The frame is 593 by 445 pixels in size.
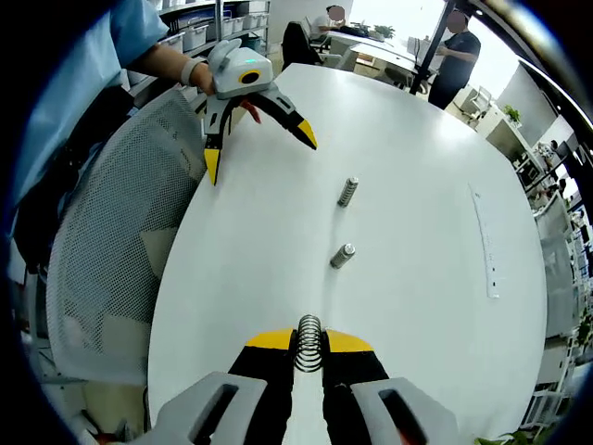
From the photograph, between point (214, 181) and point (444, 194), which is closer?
point (214, 181)

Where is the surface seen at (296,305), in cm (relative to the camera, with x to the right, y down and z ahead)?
(-1.0, 8.3, 22.5)

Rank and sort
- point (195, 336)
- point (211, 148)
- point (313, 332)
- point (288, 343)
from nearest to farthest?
point (288, 343), point (313, 332), point (195, 336), point (211, 148)

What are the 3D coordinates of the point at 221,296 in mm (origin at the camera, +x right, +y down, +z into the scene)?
(-101, 73, 219)

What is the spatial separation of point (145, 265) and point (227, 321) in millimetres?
162

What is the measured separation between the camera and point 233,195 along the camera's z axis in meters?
0.273

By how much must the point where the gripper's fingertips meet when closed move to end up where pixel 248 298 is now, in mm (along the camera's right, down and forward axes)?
(-71, 12, 97)

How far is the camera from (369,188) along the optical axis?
0.304 meters

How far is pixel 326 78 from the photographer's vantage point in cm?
48.0

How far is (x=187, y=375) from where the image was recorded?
17.1cm

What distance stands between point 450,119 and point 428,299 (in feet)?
2.446

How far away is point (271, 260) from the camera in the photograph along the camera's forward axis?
243 millimetres

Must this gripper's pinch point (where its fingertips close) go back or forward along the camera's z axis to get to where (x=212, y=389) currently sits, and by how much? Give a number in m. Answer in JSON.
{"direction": "back", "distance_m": 0.081}

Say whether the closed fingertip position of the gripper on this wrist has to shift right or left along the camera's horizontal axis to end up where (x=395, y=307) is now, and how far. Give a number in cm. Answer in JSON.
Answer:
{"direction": "right", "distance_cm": 11.8}

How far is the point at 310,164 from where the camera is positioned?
0.310 m

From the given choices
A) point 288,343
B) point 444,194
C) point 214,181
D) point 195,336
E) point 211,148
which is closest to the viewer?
point 288,343

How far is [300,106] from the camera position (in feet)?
1.265

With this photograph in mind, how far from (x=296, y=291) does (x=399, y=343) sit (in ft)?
0.524

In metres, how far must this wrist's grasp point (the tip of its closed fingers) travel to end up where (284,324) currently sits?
0.103

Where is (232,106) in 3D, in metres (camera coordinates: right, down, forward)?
(-0.104, -0.186, 0.223)

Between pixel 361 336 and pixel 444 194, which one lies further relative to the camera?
pixel 444 194

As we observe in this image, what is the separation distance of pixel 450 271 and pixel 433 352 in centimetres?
13.8

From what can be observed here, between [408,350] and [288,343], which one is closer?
[288,343]

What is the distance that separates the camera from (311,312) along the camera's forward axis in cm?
22.3

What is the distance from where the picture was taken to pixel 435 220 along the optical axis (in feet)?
0.976

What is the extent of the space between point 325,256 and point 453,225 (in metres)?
0.267

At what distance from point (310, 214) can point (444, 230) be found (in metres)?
0.246
